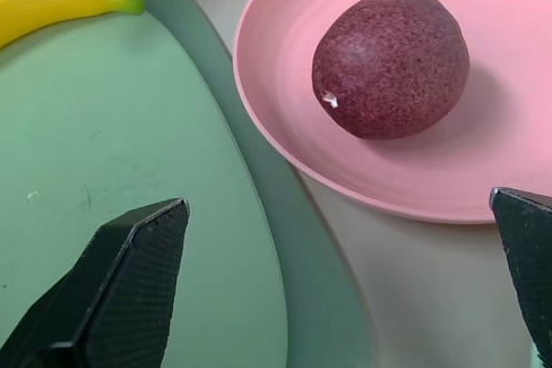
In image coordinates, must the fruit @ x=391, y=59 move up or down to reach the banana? up
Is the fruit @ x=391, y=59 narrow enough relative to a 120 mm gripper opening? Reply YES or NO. YES
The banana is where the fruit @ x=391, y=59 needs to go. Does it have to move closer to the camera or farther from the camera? farther
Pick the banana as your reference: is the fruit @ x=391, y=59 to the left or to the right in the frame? right
